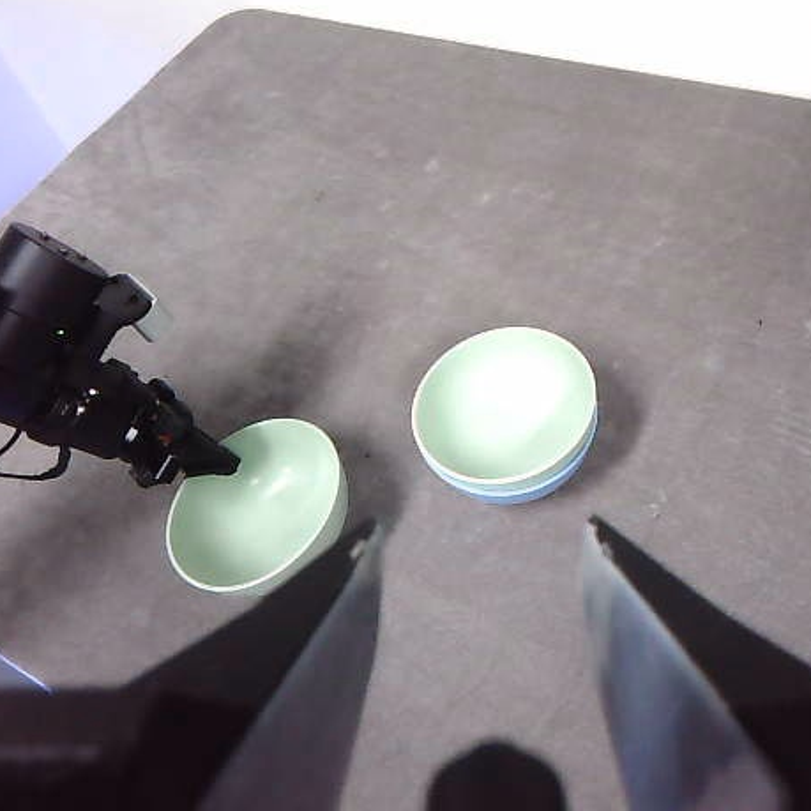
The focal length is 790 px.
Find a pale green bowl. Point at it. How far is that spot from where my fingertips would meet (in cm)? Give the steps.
Where the fingertips would meet: at (483, 538), depth ≈ 13.4 cm
Pale green bowl: at (244, 529), depth ≈ 59.4 cm
Forward = object depth − fingertip depth = 59.4 − 13.4 = 46.0 cm
Right of the fingertips ≈ -17.8 cm
Down from the fingertips ≈ 8.2 cm
Distance = √(forward² + right² + down²) = √(46.0² + (-17.8)² + 8.2²) = 50.0 cm
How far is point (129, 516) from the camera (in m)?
0.633
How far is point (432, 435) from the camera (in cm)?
57.0
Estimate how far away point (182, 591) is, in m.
0.590
